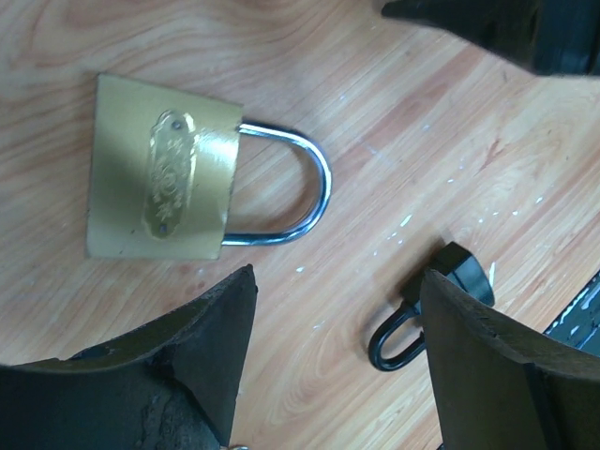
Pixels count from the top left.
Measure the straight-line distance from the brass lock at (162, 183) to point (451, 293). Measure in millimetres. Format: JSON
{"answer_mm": 110}
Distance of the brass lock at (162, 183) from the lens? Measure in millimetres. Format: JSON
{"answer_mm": 158}
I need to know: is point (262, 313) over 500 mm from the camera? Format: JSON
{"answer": false}
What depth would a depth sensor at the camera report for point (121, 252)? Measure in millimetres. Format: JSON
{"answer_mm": 163}
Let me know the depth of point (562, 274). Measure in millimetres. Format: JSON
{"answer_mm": 333}
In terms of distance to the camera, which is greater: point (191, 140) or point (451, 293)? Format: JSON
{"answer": "point (191, 140)"}
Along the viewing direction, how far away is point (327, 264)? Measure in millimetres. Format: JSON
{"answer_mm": 223}
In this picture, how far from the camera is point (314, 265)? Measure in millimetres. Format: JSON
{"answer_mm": 219}
